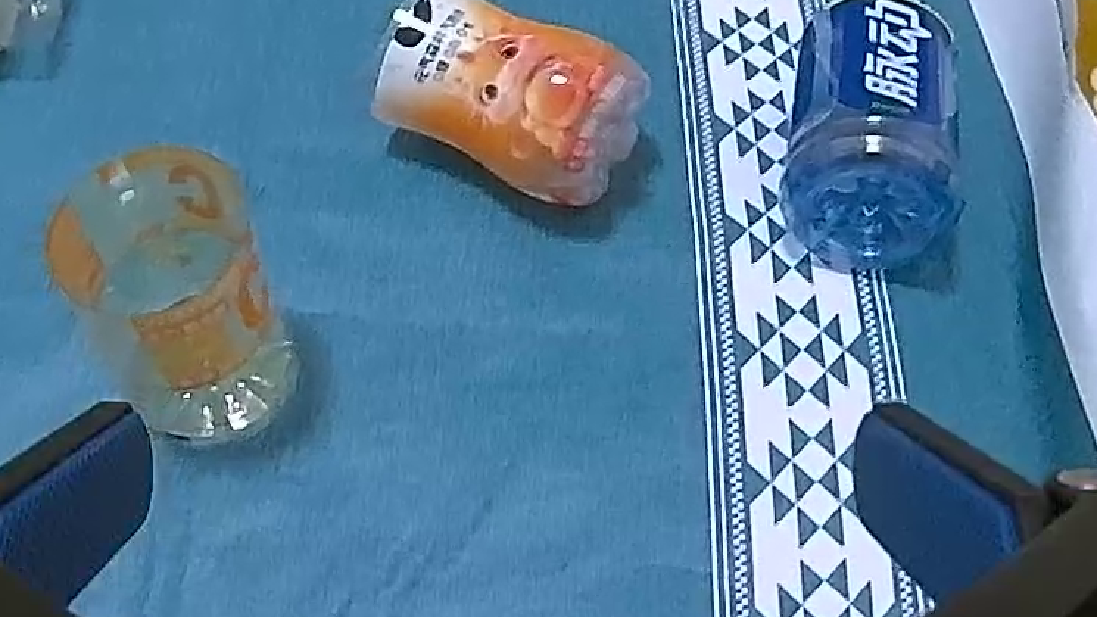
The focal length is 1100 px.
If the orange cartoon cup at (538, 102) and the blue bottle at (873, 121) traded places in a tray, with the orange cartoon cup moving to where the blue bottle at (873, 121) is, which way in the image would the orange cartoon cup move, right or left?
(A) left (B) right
(B)
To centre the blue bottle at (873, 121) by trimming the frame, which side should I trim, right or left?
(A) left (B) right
(A)
